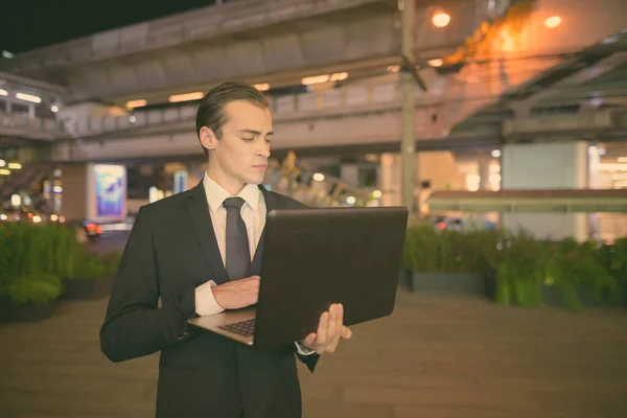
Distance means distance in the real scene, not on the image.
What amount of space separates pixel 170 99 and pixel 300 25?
918cm

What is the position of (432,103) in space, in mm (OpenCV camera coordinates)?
(4393, -3889, 16156)

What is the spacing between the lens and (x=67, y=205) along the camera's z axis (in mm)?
27844

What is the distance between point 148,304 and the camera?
1.42m

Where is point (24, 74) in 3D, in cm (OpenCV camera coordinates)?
(-1608, -747, 2428)

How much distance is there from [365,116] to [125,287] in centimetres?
1730

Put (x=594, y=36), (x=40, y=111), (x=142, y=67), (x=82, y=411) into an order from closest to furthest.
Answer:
1. (x=82, y=411)
2. (x=594, y=36)
3. (x=142, y=67)
4. (x=40, y=111)

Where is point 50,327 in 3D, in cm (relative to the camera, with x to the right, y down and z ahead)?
(-340, 153, 564)

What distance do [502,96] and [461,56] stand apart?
199 centimetres

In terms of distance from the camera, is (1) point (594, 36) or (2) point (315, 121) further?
(2) point (315, 121)

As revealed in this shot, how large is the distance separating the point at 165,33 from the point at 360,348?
741 inches

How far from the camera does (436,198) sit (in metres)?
10.7

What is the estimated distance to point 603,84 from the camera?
47.5 ft

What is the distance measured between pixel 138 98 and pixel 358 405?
23.3m

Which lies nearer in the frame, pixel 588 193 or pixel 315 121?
pixel 588 193

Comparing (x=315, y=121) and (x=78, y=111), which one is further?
(x=78, y=111)

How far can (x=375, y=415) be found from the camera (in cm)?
334

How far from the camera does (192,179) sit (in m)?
36.3

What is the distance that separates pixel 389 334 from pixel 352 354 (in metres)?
0.84

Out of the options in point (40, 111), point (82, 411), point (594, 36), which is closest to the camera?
point (82, 411)

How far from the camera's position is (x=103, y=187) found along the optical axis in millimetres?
25609

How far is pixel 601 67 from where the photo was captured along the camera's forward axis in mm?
12688

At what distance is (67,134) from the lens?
2484 cm
